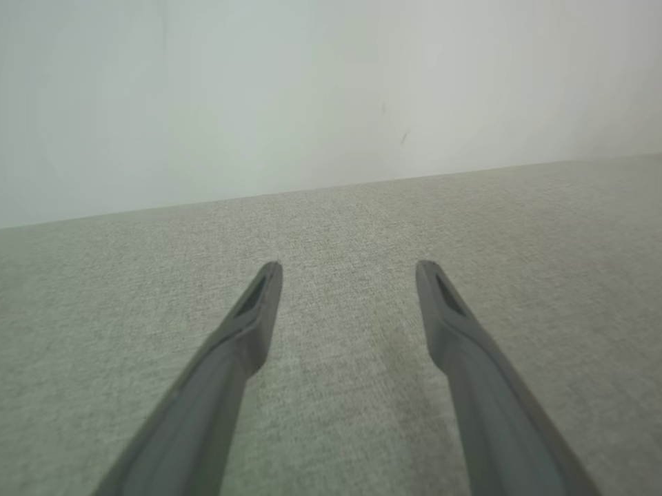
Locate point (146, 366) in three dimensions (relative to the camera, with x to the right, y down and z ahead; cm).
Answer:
(-6.5, 4.2, 11.6)

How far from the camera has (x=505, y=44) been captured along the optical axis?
16.69 inches

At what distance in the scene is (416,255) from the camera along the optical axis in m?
0.168

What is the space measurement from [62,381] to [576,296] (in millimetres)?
203

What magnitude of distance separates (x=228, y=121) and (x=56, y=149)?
176 mm

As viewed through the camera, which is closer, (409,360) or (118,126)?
(409,360)

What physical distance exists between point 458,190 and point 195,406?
0.238 m

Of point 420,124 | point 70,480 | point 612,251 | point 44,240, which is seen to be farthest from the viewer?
point 420,124

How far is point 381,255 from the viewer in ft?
0.557

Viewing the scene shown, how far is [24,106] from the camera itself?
1.068ft

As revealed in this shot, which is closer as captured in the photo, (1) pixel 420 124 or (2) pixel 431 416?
(2) pixel 431 416

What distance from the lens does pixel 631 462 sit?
83 millimetres

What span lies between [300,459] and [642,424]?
104mm

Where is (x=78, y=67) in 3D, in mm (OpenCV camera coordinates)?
(-242, -173, 324)

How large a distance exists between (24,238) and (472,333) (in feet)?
0.867

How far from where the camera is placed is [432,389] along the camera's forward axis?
0.104m

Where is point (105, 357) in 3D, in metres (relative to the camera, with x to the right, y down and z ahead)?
(-0.082, 0.040, 0.121)

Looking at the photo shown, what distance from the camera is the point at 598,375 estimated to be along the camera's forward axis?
105mm

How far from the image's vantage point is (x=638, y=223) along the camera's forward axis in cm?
19.7

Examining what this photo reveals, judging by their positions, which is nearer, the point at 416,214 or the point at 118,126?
the point at 416,214

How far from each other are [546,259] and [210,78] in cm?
35.7

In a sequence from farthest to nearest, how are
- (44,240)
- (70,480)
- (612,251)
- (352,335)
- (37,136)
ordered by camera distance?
1. (37,136)
2. (44,240)
3. (612,251)
4. (352,335)
5. (70,480)

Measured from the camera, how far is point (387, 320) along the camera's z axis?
130 millimetres
